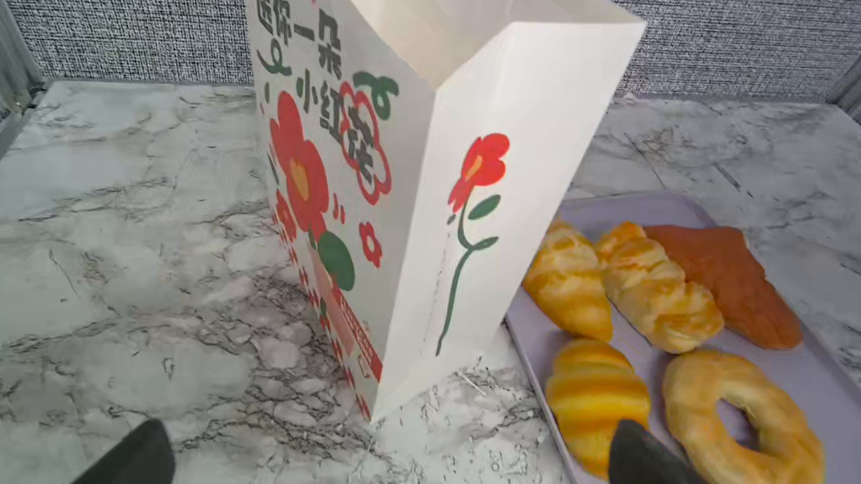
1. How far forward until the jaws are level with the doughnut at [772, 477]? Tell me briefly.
Approximately 0.119 meters.
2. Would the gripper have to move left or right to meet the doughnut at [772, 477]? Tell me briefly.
That's right.
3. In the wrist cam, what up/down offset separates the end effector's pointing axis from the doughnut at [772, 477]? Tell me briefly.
Just 0.204 meters down.
